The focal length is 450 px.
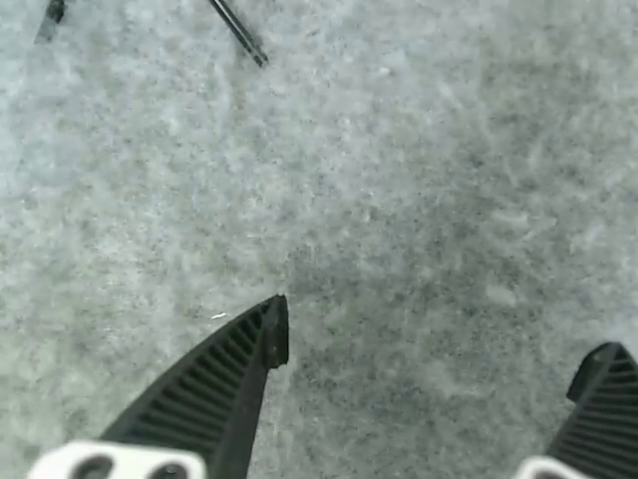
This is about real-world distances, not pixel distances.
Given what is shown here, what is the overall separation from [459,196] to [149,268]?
9.8 cm

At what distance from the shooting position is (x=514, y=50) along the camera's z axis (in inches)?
5.61

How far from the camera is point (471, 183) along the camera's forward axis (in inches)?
5.48

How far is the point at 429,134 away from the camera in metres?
0.141

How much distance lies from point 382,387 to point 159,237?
0.082 metres

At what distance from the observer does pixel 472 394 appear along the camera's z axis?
0.131 metres

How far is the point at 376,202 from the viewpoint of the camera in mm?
139

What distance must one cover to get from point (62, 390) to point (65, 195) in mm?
60

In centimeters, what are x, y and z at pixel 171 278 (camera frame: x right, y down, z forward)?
(-4.4, 1.4, 14.0)

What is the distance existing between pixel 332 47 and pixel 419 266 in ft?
0.245

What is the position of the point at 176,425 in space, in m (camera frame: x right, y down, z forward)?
(-0.025, 0.035, 0.084)

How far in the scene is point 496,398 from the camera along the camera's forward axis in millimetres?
131

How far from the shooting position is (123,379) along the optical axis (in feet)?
0.450

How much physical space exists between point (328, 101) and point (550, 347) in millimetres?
100

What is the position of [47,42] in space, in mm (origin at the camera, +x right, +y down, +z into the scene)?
(-89, -64, 151)

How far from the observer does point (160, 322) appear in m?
0.138

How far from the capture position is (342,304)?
0.136 m

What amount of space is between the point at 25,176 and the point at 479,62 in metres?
0.149
